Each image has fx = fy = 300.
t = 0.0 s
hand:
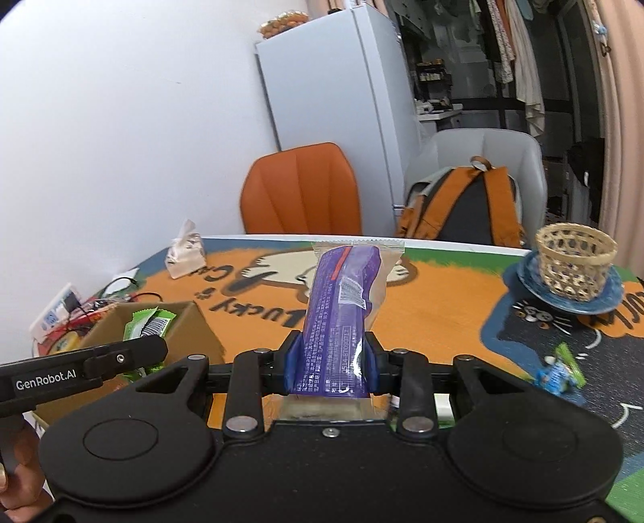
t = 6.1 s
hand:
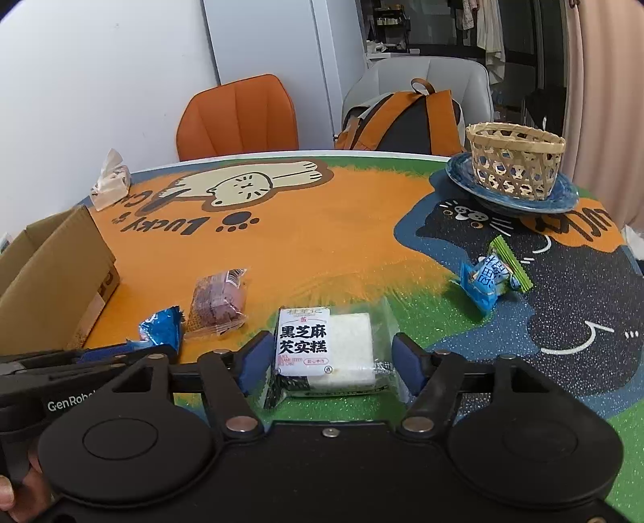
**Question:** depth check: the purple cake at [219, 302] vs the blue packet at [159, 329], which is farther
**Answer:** the purple cake

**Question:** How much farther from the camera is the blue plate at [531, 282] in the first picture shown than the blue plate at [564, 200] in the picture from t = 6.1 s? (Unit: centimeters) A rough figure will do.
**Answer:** 8 cm

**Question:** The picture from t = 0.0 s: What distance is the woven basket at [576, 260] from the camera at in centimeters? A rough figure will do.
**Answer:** 24 cm

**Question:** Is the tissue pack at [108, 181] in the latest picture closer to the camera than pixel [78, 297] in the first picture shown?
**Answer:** yep

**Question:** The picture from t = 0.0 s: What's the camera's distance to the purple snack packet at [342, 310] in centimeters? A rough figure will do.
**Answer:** 13 cm

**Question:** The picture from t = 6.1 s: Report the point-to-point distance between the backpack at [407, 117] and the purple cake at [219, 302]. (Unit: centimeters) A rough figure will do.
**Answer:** 66 cm

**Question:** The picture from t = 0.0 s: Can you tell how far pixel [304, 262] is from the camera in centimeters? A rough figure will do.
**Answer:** 56 cm

